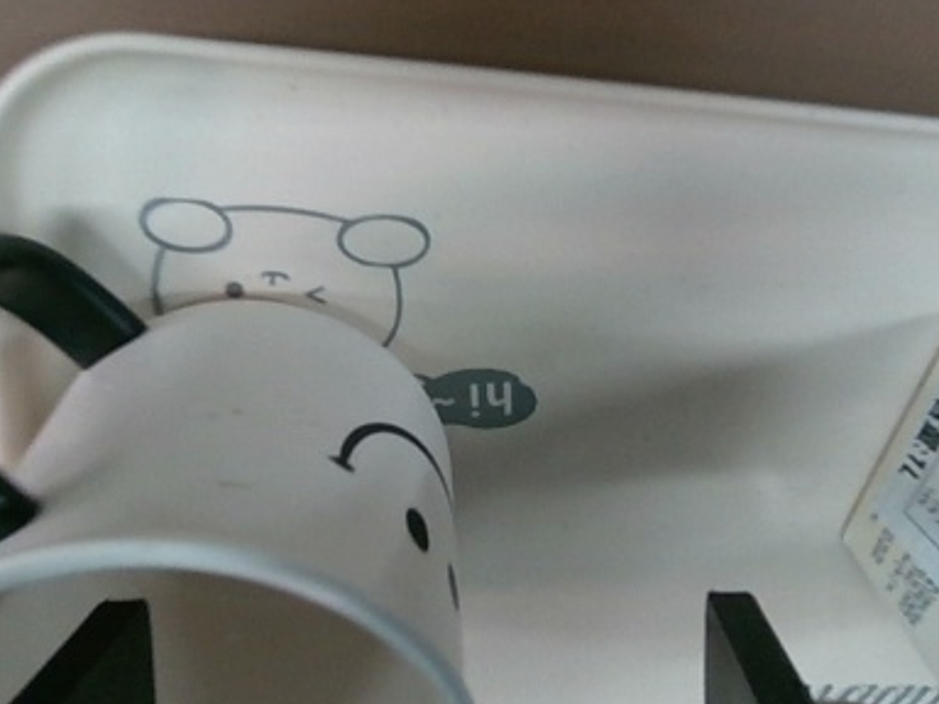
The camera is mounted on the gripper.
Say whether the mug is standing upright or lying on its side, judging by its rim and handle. upright
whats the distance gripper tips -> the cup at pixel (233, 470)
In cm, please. 4.6 centimeters
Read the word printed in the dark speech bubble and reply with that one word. hi
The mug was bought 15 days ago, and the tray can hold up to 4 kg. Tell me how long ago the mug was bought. 15 days ago
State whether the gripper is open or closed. open
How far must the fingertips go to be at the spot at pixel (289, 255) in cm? 8.2 centimeters
